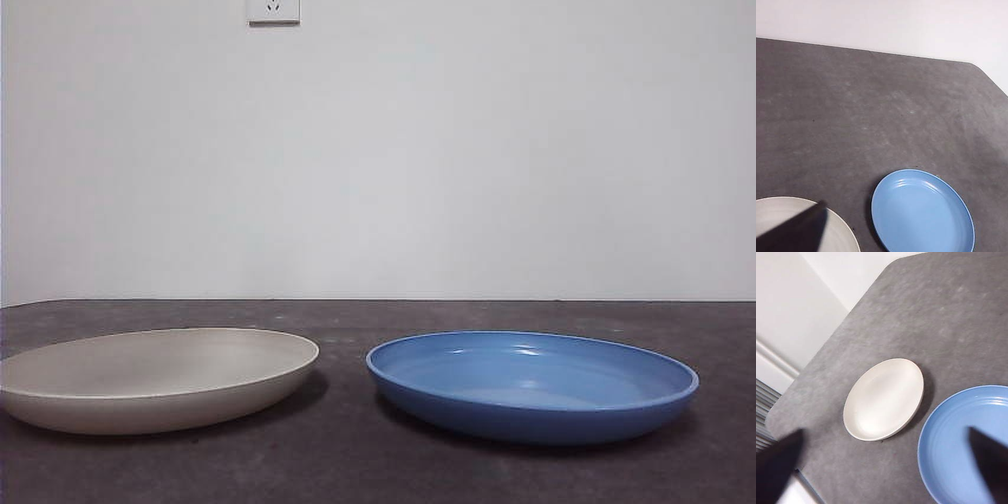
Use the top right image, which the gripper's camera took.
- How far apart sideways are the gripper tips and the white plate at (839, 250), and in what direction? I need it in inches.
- About 4.6 inches left.
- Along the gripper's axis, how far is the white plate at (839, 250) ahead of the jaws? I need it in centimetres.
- Looks like 20.2 centimetres.
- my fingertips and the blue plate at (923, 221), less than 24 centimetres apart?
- no
